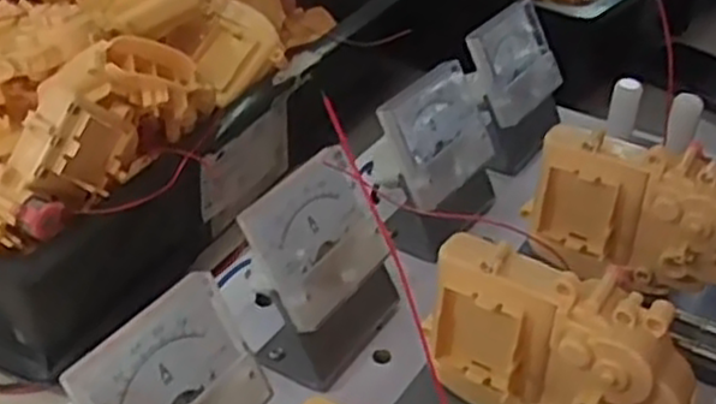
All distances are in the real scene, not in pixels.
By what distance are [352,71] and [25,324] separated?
0.38 m

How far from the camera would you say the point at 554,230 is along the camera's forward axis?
0.41 m

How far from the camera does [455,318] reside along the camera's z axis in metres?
0.33

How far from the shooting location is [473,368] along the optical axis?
0.34 meters

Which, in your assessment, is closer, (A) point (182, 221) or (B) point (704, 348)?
(B) point (704, 348)

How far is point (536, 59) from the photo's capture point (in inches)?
20.22

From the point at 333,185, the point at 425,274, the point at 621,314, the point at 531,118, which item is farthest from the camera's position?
the point at 531,118

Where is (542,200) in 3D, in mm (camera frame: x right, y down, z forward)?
(85, -1, 405)

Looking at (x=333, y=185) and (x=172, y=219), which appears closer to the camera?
(x=333, y=185)

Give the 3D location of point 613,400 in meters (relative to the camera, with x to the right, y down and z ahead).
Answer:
(0.088, 0.068, 0.305)

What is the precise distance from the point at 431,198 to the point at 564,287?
0.13 m

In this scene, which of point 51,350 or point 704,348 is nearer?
point 704,348

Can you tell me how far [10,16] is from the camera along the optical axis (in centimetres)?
52.9

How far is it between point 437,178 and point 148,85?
0.513ft

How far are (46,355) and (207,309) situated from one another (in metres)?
0.17

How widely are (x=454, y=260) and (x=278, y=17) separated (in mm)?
331

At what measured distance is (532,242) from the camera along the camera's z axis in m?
0.42

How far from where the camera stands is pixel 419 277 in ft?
1.45

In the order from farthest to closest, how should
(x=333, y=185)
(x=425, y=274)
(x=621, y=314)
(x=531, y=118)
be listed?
(x=531, y=118), (x=425, y=274), (x=333, y=185), (x=621, y=314)

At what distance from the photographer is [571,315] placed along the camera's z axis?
30.5 centimetres

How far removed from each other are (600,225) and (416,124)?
10.2cm

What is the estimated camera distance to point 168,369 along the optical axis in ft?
1.00

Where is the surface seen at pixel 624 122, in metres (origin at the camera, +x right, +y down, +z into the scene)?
(0.153, -0.046, 0.507)
